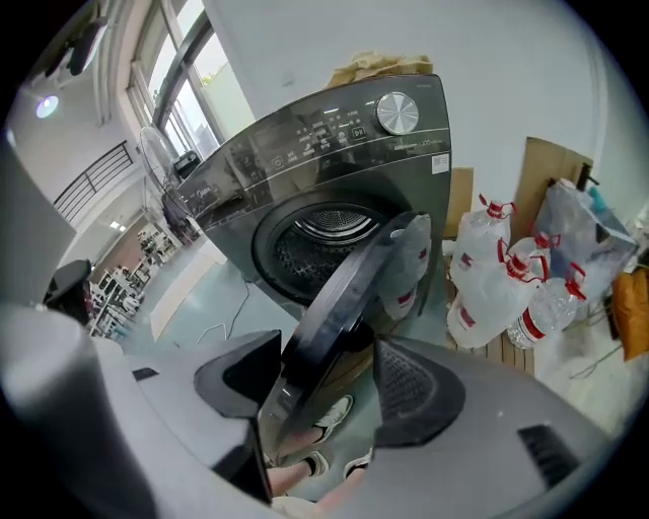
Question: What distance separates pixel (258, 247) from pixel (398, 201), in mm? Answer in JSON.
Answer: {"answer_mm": 356}

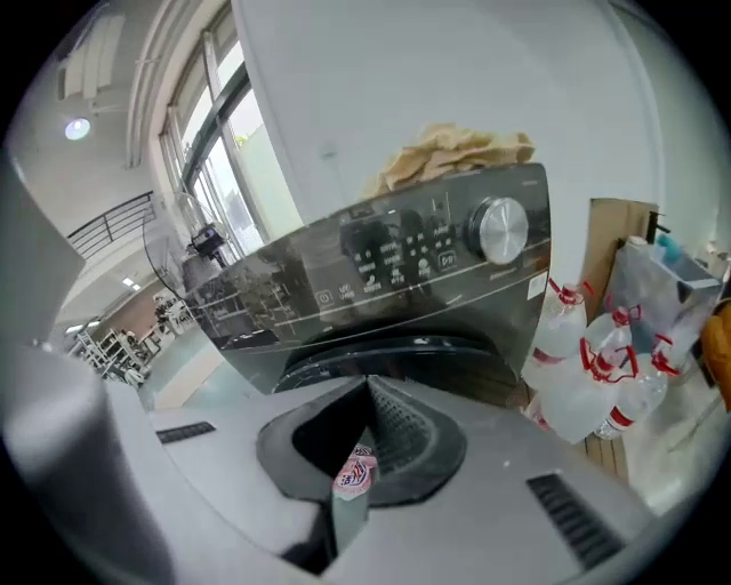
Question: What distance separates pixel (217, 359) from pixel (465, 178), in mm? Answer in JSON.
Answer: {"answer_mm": 2592}

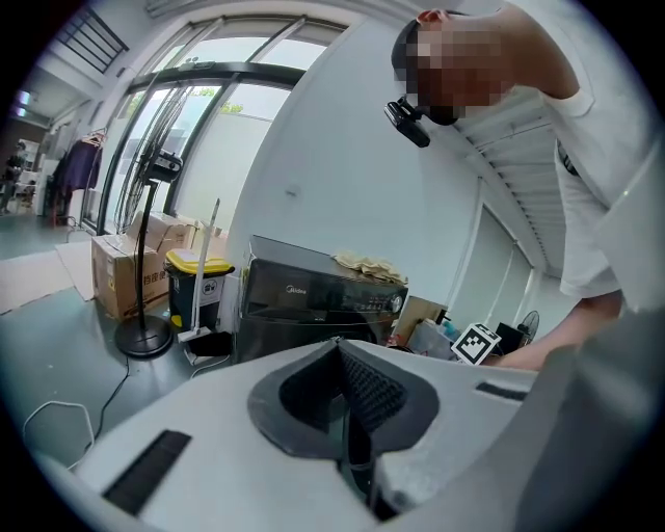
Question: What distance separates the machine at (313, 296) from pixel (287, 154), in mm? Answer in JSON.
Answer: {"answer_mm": 1228}

